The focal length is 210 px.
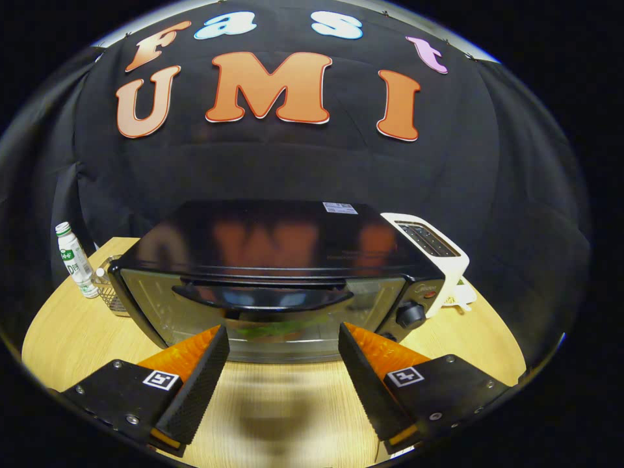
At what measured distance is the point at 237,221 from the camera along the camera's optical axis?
228 millimetres

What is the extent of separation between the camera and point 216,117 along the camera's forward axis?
463 millimetres

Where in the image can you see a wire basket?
[110, 296]

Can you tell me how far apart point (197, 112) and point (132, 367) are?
0.657 m

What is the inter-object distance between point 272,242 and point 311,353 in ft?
0.548

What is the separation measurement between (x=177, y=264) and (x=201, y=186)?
51.3 centimetres

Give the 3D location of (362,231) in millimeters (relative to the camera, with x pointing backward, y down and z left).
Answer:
(-240, -3, -58)

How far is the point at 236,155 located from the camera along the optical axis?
1.739 feet

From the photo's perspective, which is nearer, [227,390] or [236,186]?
[227,390]

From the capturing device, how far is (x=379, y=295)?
169 millimetres

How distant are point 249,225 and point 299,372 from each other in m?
0.232

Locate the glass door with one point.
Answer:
(157, 312)

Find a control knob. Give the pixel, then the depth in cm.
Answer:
(411, 315), 17.0 cm

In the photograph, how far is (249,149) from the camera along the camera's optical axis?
52.8 centimetres

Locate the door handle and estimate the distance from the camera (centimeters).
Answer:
(264, 298), 13.3 centimeters

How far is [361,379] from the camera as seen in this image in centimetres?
8.4

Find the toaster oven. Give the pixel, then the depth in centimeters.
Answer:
(274, 260), 16.7 centimeters

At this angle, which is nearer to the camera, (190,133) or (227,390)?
(227,390)

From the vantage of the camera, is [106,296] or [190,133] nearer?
[106,296]

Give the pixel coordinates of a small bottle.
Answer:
[76,260]

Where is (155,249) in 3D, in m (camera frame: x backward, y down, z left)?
(-0.155, 0.015, 0.140)

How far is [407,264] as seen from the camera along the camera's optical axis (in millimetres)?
181

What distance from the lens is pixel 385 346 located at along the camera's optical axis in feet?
0.347
